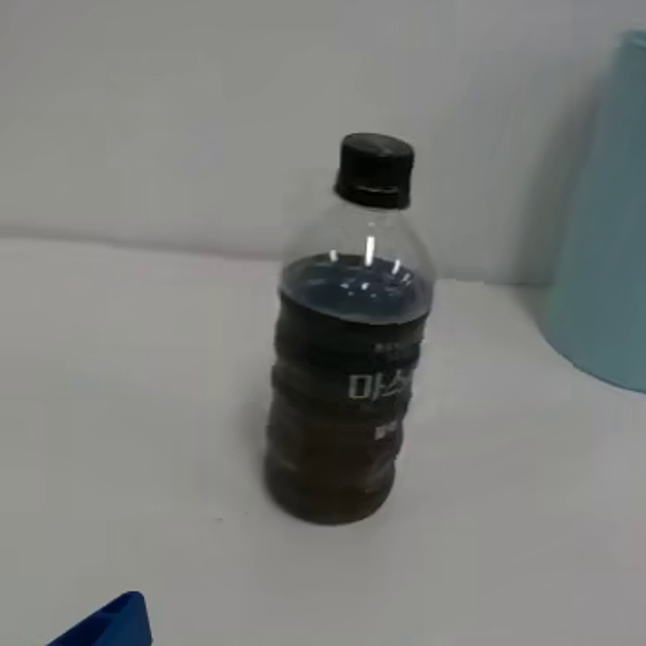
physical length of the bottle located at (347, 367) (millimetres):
182
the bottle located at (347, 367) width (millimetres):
64
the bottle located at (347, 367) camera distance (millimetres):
305
